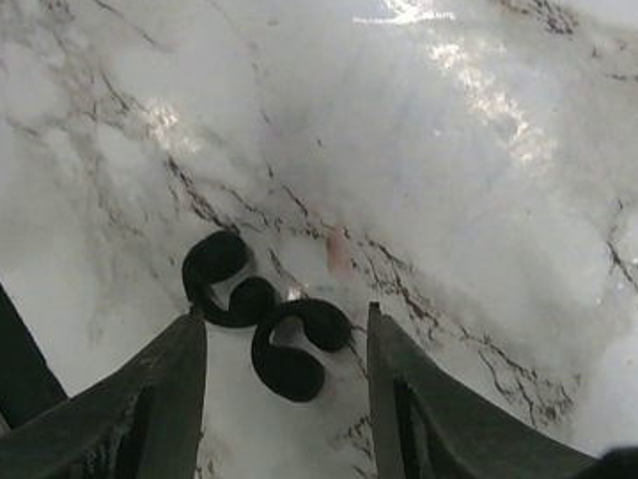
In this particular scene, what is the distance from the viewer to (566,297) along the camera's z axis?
17.1cm

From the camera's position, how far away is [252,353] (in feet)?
0.600

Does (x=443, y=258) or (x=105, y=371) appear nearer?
(x=443, y=258)

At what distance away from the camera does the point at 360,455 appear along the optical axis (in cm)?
18.2

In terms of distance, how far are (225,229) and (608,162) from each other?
10.1cm

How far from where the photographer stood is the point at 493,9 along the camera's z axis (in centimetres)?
17.8

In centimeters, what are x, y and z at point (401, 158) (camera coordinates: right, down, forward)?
(2.1, -2.1, 18.2)

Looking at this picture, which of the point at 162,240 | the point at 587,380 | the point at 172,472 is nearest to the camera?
the point at 172,472

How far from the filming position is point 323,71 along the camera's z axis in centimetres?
18.8

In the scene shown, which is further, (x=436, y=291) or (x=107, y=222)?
(x=107, y=222)

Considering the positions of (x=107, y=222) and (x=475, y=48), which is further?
(x=107, y=222)

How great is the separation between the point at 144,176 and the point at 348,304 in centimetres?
6.9

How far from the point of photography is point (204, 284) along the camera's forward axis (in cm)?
18.5

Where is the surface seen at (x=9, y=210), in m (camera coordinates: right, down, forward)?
(-0.094, -0.009, 0.210)

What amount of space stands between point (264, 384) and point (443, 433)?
10.4 centimetres

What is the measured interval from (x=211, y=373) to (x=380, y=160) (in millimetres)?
74

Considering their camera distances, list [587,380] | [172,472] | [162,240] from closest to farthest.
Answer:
[172,472] → [587,380] → [162,240]

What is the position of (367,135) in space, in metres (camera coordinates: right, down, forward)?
(0.013, -0.027, 0.184)

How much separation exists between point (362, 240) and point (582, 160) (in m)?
0.058

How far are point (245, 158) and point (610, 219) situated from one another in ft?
0.314

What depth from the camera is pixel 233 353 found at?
0.191 metres

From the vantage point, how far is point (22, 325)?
0.209m

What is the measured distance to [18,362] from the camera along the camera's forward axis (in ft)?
0.688
